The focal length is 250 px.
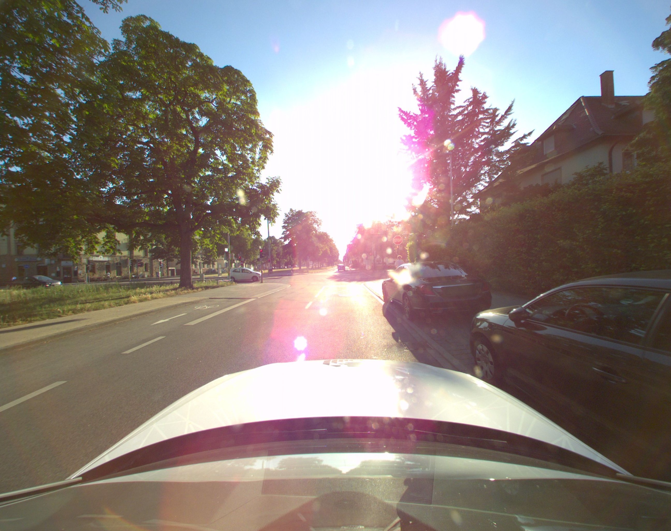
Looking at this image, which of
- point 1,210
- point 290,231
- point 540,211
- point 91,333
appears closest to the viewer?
point 91,333

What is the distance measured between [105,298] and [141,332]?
7.48 metres

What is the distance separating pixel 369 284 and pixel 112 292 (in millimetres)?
15465

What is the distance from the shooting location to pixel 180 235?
47.3ft

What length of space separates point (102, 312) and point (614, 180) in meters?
13.5

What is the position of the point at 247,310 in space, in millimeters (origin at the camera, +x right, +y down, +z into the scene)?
(-2966, 1464, 8015)

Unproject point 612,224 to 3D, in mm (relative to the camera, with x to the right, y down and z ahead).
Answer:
(5805, -829, 5347)

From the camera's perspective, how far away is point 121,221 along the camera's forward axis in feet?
44.5

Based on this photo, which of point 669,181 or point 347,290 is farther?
point 347,290

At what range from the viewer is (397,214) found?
64.7 feet

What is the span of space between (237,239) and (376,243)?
4369 cm

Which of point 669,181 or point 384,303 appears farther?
point 384,303

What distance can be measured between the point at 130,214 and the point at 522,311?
1845 centimetres

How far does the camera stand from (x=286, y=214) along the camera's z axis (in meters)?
53.0

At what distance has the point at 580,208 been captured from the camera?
6102 mm

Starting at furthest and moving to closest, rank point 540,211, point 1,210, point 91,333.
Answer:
point 1,210, point 540,211, point 91,333

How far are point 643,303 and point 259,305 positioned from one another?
357 inches

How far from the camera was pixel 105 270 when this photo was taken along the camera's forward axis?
51.6m

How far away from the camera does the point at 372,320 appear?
6.65m

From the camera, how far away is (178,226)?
47.8 ft

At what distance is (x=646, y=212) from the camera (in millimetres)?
4796

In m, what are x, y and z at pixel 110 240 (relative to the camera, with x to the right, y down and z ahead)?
(-13.89, -1.42, 15.17)

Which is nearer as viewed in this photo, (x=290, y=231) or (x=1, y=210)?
(x=1, y=210)
